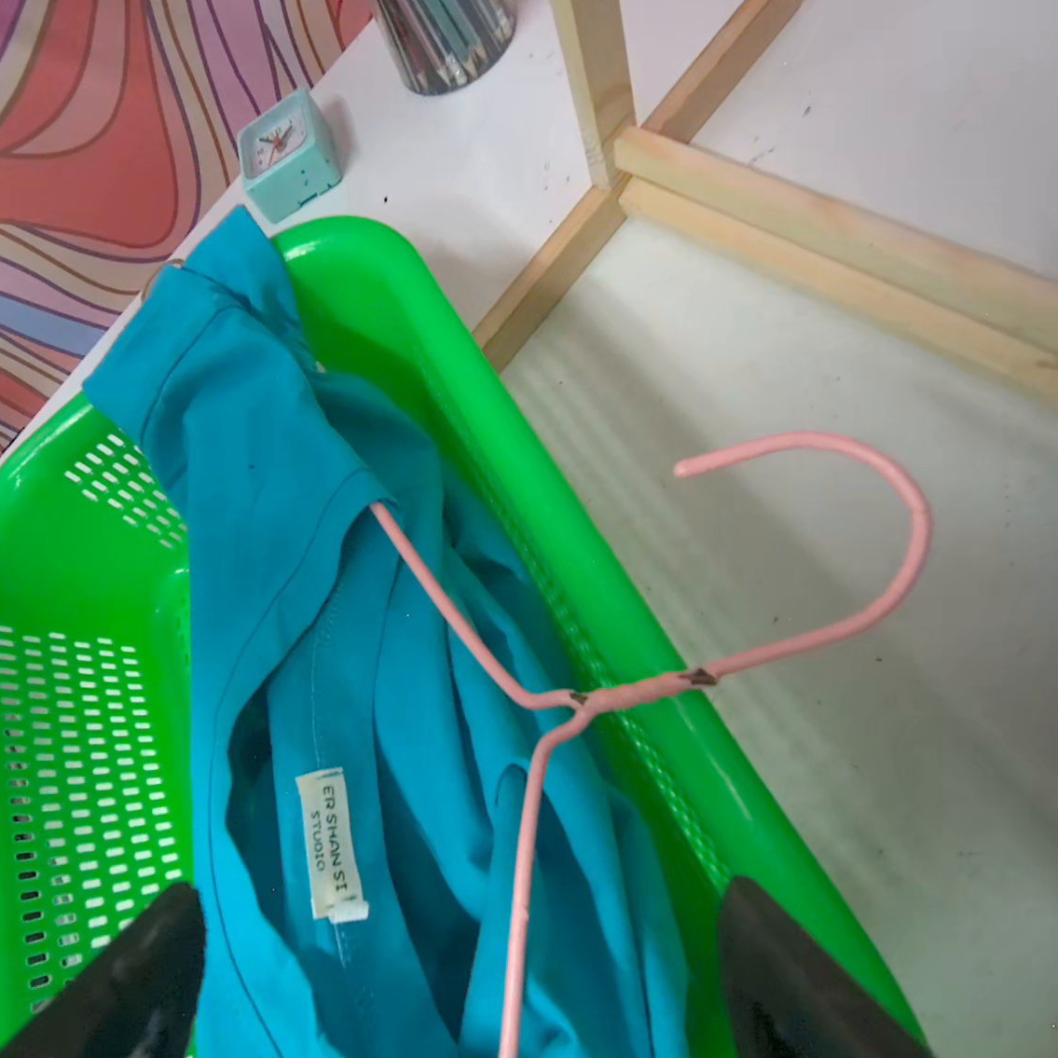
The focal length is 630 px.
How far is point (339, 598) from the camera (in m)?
0.238
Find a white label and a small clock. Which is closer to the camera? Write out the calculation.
White label: pixel (336, 891), depth ≈ 18.9 cm
Small clock: pixel (286, 145), depth ≈ 42.2 cm
Comparison: 18.9 < 42.2
Answer: white label
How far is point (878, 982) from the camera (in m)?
0.134
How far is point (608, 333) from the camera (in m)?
0.318
